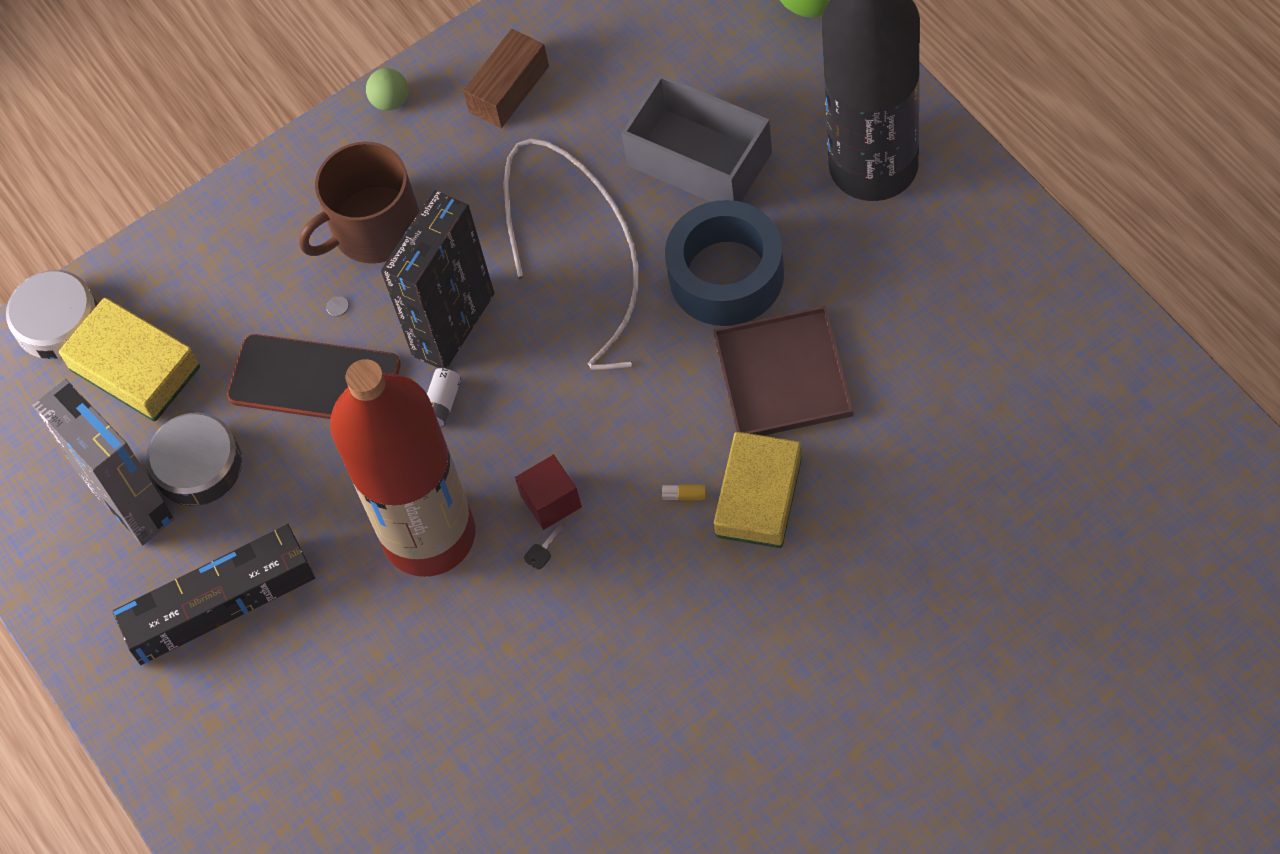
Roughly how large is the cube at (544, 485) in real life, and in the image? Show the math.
Physical size ≈ 5.5 cm
Endpoints: (533, 466), (563, 517)
Size in pixels = sqrt((563 - 533)^2 + (517 - 466)^2) = 59 px
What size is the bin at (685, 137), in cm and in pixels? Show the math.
Physical size ≈ 13.6 cm
Endpoints: (633, 115), (761, 169)
Size in pixels = sqrt((761 - 633)^2 + (169 - 115)^2) = 139 px
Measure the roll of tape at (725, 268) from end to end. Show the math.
Physical size ≈ 12.1 cm
Endpoints: (715, 201), (735, 324)
Size in pixels = sqrt((735 - 715)^2 + (324 - 201)^2) = 125 px
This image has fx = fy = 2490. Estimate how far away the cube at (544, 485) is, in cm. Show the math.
Depth = focal length * physical size / size in pixels = 2490 * 5.5 / 59 = 232.1 cm
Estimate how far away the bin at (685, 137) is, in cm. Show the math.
Depth = focal length * physical size / size in pixels = 2490 * 13.6 / 139 = 243.6 cm
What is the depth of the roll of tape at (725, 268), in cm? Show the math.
Depth = focal length * physical size / size in pixels = 2490 * 12.1 / 125 = 241.0 cm
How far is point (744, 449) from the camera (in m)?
2.280
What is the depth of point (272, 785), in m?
2.208
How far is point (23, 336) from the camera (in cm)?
240.3
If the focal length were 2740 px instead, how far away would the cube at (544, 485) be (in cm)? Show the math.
Depth = focal length * physical size / size in pixels = 2740 * 5.5 / 59 = 255.4 cm
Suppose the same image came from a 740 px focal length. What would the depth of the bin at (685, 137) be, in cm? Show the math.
Depth = focal length * physical size / size in pixels = 740 * 13.6 / 139 = 72.4 cm
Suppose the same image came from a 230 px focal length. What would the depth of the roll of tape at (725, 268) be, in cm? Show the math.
Depth = focal length * physical size / size in pixels = 230 * 12.1 / 125 = 22.3 cm
